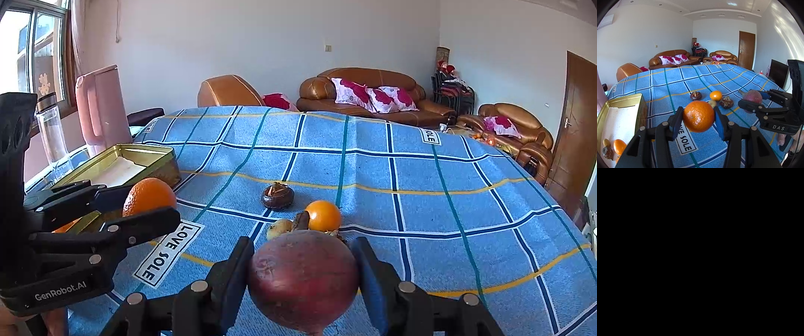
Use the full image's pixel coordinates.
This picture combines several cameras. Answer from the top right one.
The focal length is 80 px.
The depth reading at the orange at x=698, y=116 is 9 centimeters.
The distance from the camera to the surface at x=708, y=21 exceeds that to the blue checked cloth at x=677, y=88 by 282 centimeters.
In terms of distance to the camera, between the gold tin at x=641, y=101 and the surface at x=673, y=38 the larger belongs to the surface at x=673, y=38.
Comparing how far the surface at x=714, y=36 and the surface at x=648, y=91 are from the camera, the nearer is the surface at x=648, y=91.
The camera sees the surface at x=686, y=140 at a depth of 14 centimeters.
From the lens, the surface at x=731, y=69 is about 47 centimeters away.
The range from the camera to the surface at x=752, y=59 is 323 centimeters.
